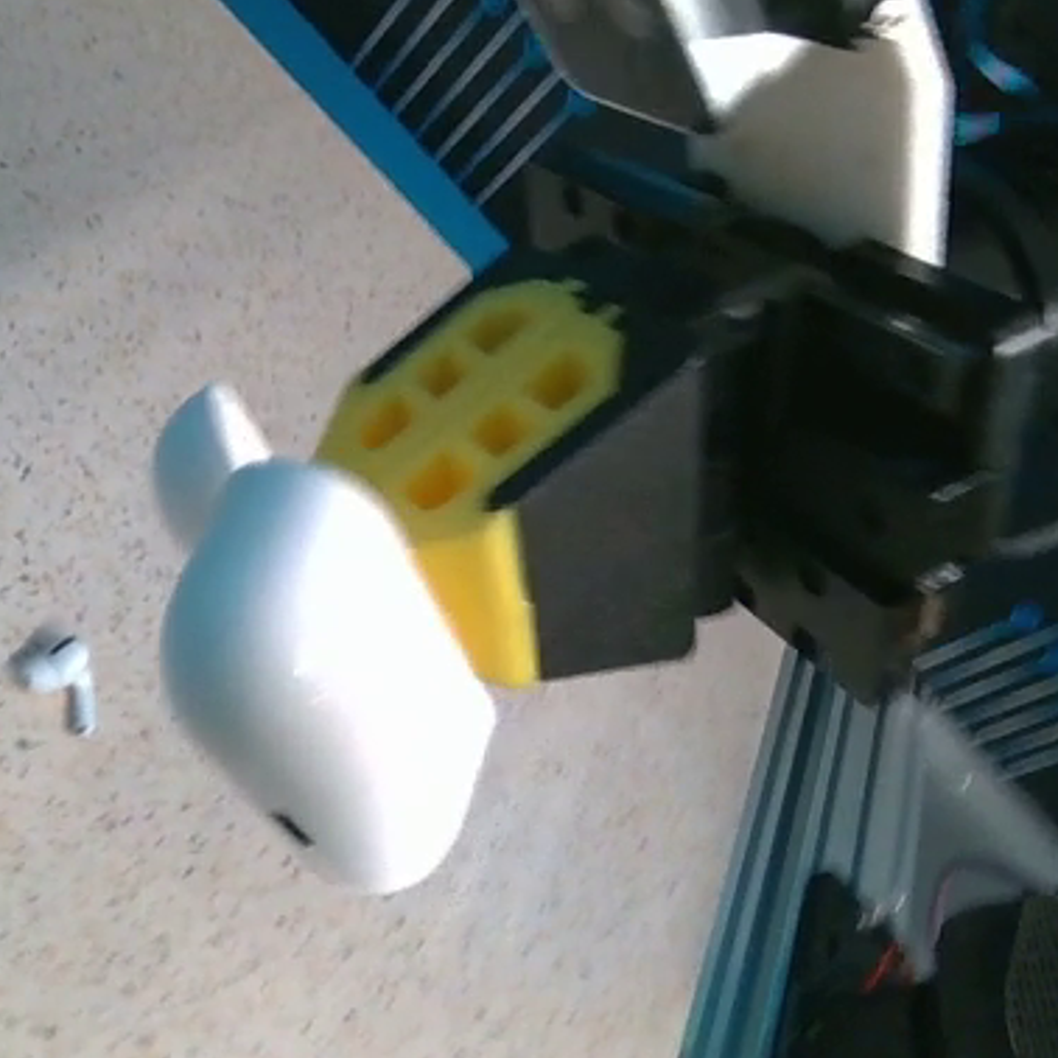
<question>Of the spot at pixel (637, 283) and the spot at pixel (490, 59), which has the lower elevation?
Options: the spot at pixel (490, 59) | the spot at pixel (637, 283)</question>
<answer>the spot at pixel (490, 59)</answer>
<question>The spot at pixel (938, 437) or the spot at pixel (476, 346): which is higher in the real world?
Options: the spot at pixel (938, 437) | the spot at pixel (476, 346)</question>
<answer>the spot at pixel (938, 437)</answer>
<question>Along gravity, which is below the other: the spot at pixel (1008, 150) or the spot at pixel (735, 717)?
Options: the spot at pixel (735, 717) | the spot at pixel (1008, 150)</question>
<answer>the spot at pixel (735, 717)</answer>
